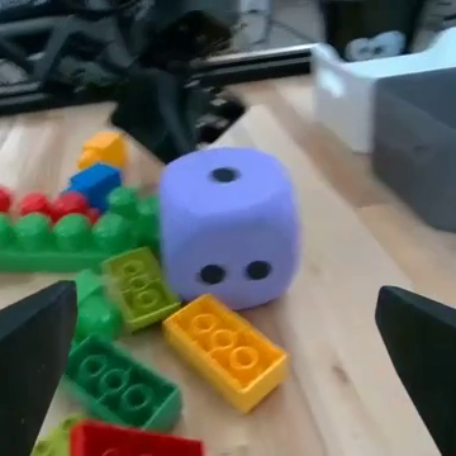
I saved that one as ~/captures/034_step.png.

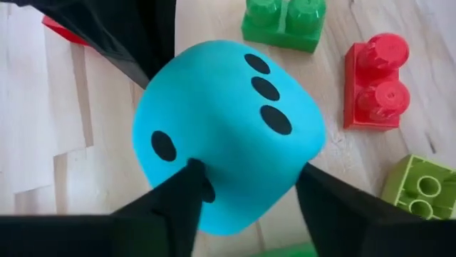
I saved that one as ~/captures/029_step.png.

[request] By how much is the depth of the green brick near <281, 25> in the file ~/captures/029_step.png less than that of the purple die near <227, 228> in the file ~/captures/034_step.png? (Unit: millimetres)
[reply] 50 mm.
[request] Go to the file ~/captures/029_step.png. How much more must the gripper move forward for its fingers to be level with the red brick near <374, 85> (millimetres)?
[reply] 54 mm.
